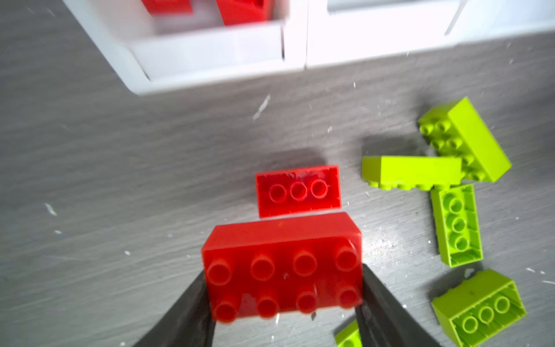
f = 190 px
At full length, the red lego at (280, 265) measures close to 0.06m.
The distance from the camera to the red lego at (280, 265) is 0.08m.
